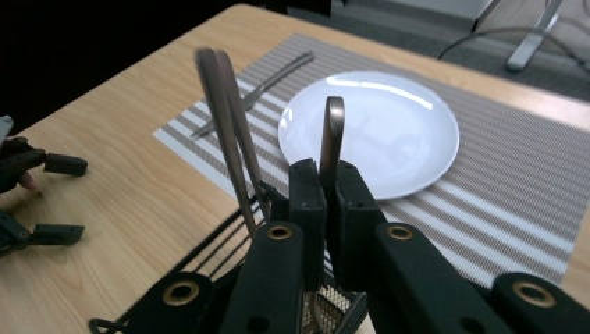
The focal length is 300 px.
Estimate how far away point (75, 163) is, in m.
0.362
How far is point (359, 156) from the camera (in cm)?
34.0
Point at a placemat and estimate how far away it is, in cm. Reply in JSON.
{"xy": [498, 213], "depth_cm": 28.4}
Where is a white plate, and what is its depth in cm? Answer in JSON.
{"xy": [400, 141], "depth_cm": 34.7}
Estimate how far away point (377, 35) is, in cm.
163.6
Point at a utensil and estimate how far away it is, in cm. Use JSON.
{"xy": [272, 80], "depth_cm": 44.6}
